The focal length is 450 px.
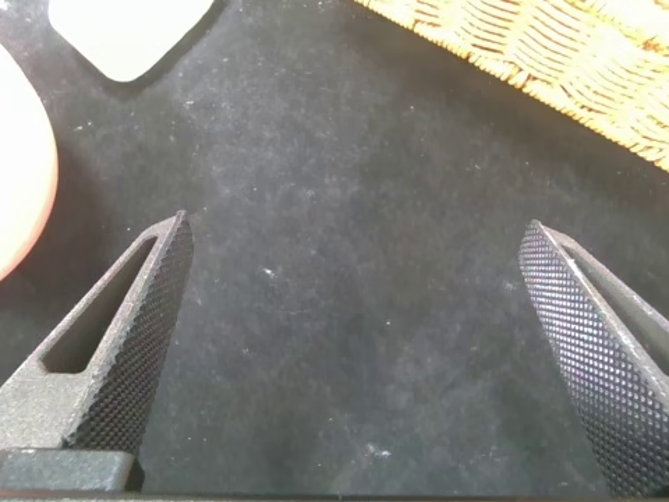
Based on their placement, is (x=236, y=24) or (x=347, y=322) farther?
(x=236, y=24)

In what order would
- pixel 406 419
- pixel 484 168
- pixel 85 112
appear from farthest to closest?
pixel 85 112 > pixel 484 168 > pixel 406 419

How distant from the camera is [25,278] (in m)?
0.225

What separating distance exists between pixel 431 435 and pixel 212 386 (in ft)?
0.331

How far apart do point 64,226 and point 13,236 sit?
4.2 cm

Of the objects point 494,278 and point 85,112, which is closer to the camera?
point 494,278

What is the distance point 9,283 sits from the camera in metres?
0.225

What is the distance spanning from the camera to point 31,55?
252mm

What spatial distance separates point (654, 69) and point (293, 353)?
0.183 metres

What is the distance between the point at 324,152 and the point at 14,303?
0.572 ft

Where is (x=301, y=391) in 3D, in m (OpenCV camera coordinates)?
(-0.015, 0.064, 0.204)

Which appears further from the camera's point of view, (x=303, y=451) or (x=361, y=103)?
(x=361, y=103)

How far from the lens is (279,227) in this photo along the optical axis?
0.724ft

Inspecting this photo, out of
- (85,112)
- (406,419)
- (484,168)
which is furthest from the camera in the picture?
(85,112)

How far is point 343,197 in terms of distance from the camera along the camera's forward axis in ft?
0.727

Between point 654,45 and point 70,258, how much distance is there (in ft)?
0.874

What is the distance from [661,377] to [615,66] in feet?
0.489

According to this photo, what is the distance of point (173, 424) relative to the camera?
20.5 cm

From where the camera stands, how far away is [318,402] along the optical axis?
20.3 centimetres

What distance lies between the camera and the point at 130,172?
0.762 feet

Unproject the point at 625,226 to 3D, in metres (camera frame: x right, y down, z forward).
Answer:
(0.133, -0.011, 0.210)

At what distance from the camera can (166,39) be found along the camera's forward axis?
9.66 inches

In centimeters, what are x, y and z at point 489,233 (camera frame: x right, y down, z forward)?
(7.2, -0.8, 21.3)
